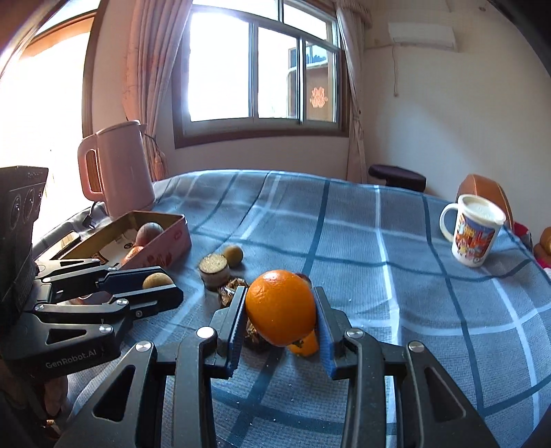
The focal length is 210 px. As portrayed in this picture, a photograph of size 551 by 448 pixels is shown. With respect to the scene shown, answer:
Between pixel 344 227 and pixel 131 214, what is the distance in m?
0.389

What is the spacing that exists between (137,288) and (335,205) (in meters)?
0.343

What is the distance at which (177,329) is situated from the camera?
0.175 metres

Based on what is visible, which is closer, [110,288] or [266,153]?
[110,288]

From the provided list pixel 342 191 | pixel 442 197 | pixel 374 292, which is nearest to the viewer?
pixel 374 292

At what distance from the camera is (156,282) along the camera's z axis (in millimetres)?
136

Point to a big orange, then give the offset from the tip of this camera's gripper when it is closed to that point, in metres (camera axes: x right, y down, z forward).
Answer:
[281,307], offset (0.000, -0.005, -0.037)

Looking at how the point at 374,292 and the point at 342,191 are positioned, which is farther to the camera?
the point at 342,191

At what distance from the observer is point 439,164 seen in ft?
5.454

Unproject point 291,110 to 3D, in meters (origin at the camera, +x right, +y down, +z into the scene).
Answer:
(0.123, -1.127, 1.634)

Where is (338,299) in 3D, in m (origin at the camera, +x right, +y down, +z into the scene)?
(0.065, 0.067, 0.215)

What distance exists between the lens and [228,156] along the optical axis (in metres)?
1.317

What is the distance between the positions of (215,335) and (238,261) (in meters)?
0.191

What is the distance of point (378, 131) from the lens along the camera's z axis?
2056 millimetres

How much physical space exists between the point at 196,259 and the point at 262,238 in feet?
0.340

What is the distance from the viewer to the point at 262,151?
1.480m

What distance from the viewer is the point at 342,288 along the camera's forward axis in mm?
230

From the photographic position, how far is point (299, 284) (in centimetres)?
10.1
